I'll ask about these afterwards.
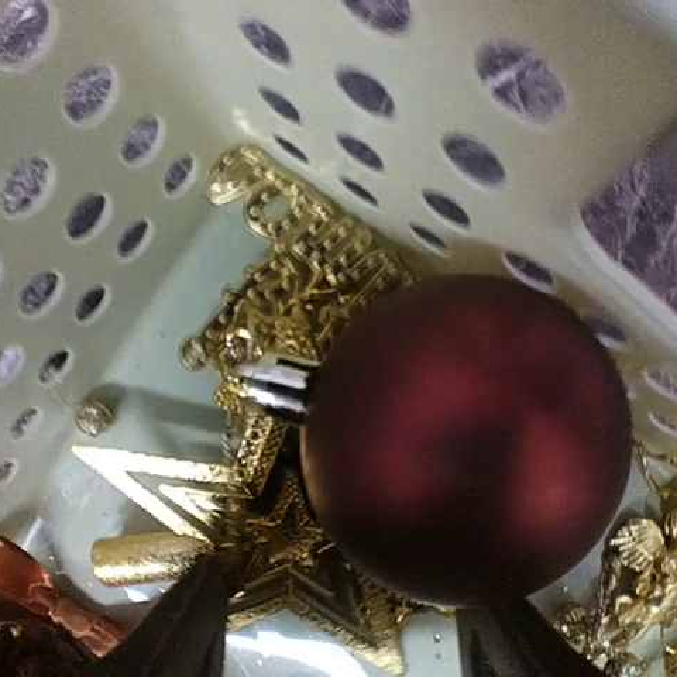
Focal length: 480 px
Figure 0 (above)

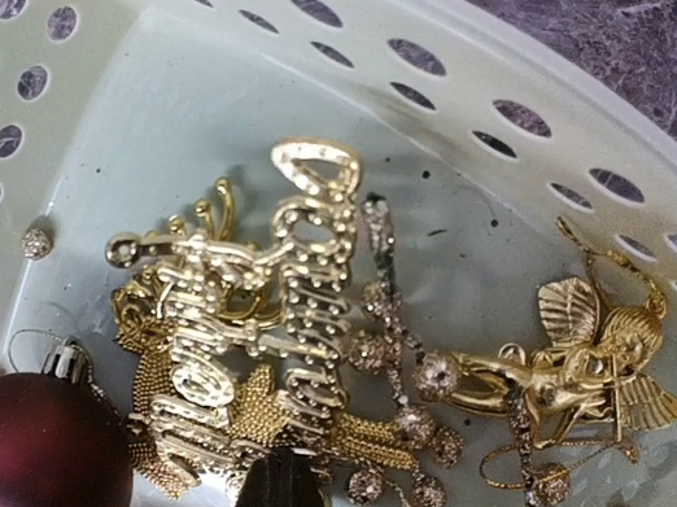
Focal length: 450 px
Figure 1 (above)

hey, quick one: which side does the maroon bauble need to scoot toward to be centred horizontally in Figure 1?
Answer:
right
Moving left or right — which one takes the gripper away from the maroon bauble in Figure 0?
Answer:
left
